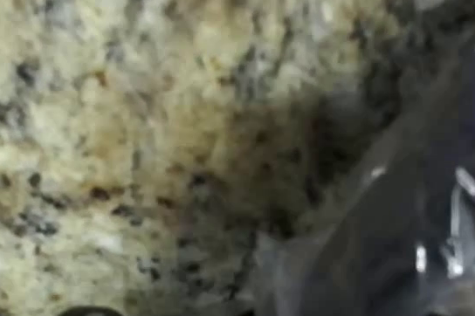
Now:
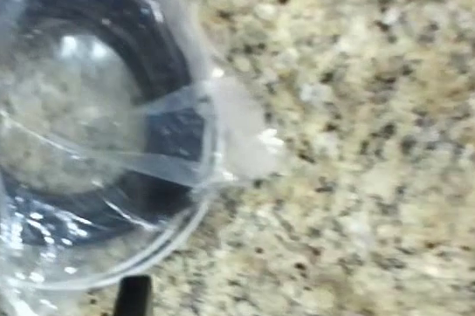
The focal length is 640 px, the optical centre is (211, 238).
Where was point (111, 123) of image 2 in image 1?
out of view
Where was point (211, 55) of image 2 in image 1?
out of view
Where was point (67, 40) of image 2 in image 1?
out of view
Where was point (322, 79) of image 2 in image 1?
out of view
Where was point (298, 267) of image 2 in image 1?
out of view
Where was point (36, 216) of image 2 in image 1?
out of view
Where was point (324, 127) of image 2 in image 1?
out of view
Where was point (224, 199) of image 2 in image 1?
out of view
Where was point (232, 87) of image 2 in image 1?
out of view
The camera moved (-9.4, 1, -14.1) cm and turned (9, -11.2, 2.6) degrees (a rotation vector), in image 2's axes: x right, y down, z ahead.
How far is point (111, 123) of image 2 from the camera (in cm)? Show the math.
Match in image 1: out of view, so can't triangulate
Depth ≈ 28.6 cm
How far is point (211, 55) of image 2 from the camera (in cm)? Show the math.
Match in image 1: out of view, so can't triangulate
Depth ≈ 26.8 cm
